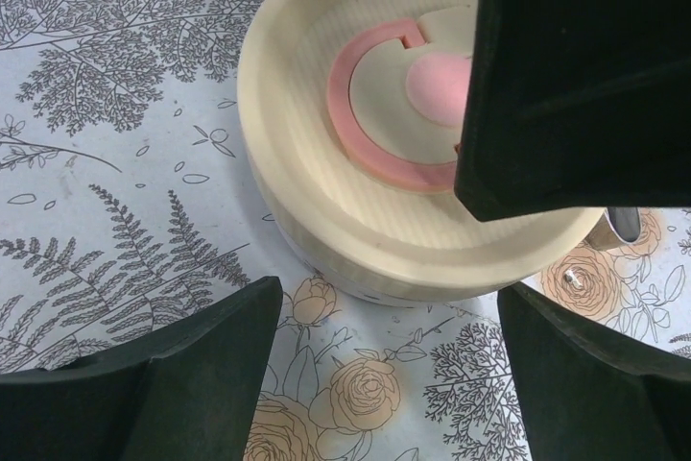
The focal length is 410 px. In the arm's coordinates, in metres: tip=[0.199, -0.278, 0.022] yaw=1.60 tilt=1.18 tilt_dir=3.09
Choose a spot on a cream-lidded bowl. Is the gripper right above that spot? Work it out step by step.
Cream-lidded bowl: pixel (393, 240)
Where the gripper would land: (390, 287)
Offset right in the picture: about -0.008 m
Offset up in the picture: about 0.004 m
Picture right, in the arm's axes = (cos(yaw), sin(yaw)) = (cos(1.60), sin(1.60)) = (-0.029, 1.000)
Picture up, in the arm's axes = (-sin(yaw), cos(yaw)) = (-1.000, -0.029)
Move = offset right * picture right + offset up * picture up = -0.008 * (-0.029, 1.000) + 0.004 * (-1.000, -0.029) = (-0.004, -0.008) m
Target = tip + move = (0.199, -0.278) + (-0.004, -0.008) = (0.195, -0.286) m
Length of the move = sqrt((-0.004)^2 + (-0.008)^2) = 0.009 m
Lined up (within 0.02 m)? 0.009 < 0.02, so yes
